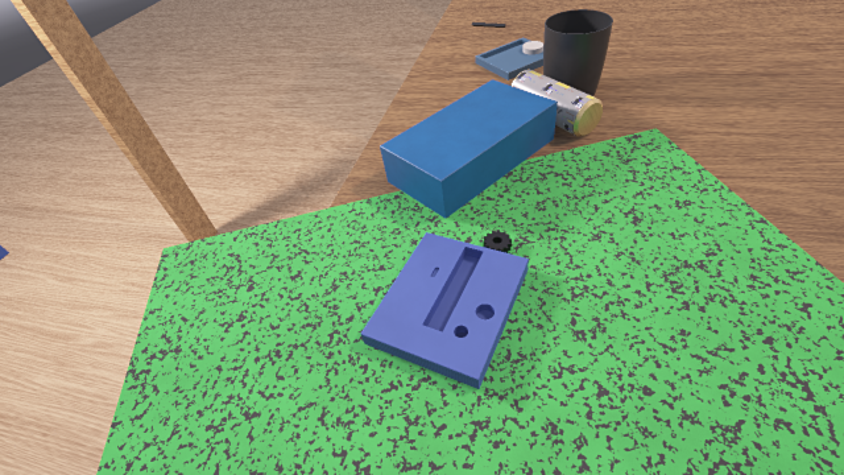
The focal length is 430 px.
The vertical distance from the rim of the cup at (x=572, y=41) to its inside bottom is 4 in.
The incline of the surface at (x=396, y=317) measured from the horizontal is 0°.
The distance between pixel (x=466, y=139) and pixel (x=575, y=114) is 6 in.
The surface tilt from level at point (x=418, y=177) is 89°.
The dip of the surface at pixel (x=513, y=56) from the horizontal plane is 3°.
